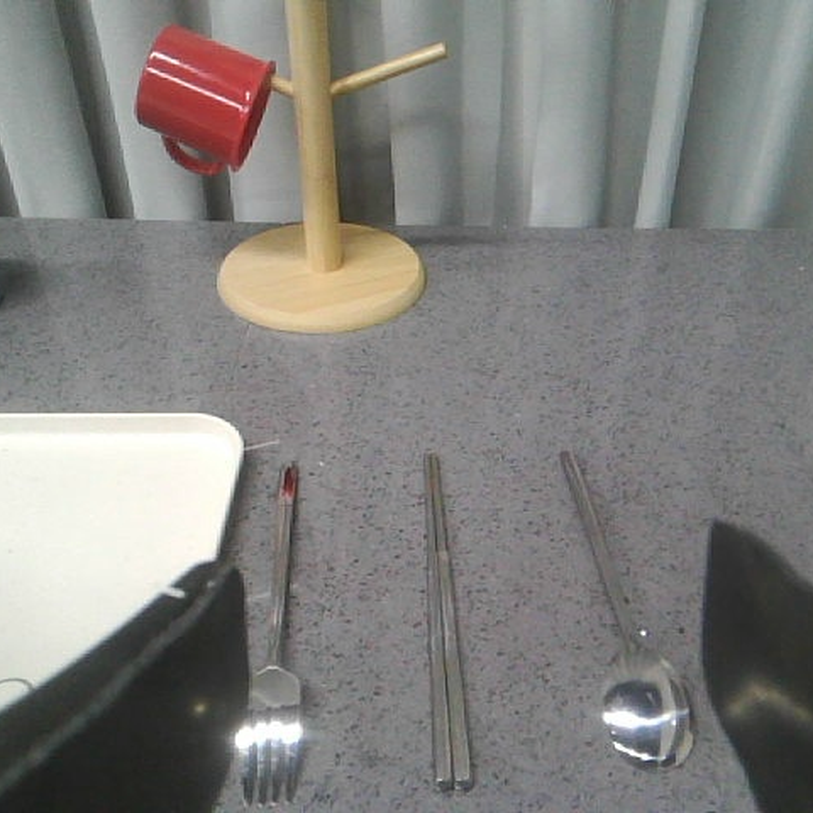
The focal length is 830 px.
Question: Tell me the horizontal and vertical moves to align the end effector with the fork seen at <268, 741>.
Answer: Just 80 mm left and 172 mm down.

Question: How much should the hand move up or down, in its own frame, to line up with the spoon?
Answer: Looks like 172 mm down.

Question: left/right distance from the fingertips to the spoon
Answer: Looks like 71 mm right.

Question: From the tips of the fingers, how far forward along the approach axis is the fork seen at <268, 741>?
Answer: Something like 158 mm.

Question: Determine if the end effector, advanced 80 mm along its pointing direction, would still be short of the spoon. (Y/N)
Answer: Y

